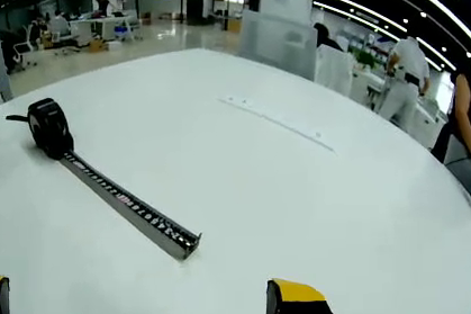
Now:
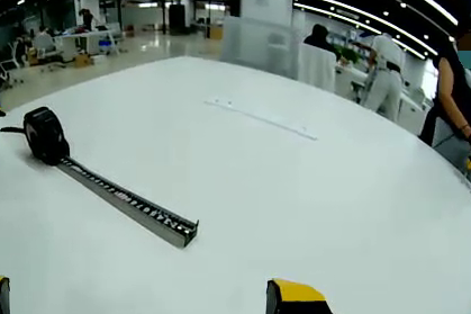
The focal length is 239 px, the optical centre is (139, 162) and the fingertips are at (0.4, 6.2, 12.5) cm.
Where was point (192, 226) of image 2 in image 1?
[193, 238]
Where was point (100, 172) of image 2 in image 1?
[103, 171]
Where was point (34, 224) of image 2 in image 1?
[32, 223]
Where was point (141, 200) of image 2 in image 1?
[143, 206]
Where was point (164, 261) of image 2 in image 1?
[164, 273]
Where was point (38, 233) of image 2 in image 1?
[36, 233]
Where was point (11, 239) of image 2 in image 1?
[9, 237]
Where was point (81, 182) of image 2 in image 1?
[83, 181]
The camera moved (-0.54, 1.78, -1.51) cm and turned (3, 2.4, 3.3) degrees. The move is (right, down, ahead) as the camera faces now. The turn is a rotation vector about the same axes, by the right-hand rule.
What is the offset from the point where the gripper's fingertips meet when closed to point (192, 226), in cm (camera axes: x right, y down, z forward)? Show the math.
Same point in image 1: (193, 238)
Lens distortion: too large to triangulate
Depth by eye ≈ 24.1 cm
Right of the camera ≈ 5.5 cm
Down from the camera ≈ 6.7 cm
Offset = (right, down, depth) - fingertips = (5.5, 6.7, 24.1) - (0.4, 6.2, 12.5) = (5.1, 0.5, 11.6) cm
Is that point where the fingertips would close? no
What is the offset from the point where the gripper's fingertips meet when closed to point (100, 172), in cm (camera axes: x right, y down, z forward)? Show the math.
Same point in image 1: (103, 171)
Lens distortion: small
With the camera's turn undone = (103, 171) rotated by (-3, -2.4, -3.3) degrees = (93, 186)
Disparity in y = 186 - 172 = 14 px
Pixels from centre = 186 - 162 = 24 px
Depth = (focal length × move down - pixels from centre × move ahead) / disparity = (239 × 1.78 - 24 × (-1.51)) / 14 = (425.42 - (-36.24)) / 14 = 461.66 / 14 = 33.0 cm
Right of the camera = (x - centre x) × depth / focal length = (100 - 139) × 33.0 / 239 = -5.4 cm
Down from the camera = (y - centre y) × depth / focal length = (172 - 162) × 33.0 / 239 = 1.4 cm
Offset = (right, down, depth) - fingertips = (-5.4, 1.4, 33.0) - (0.4, 6.2, 12.5) = (-5.8, -4.8, 20.5) cm
Is that point where the fingertips would close? no
